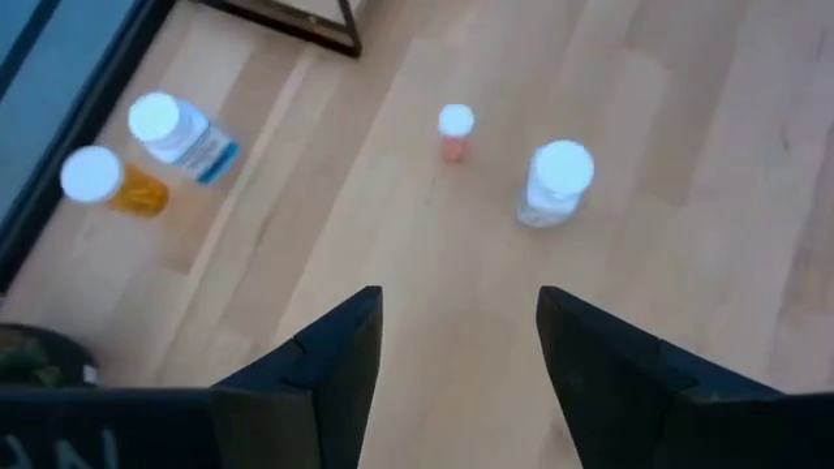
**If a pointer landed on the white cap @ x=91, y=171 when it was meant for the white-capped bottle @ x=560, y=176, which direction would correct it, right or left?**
Right.

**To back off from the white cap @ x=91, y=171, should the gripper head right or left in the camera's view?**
Right.

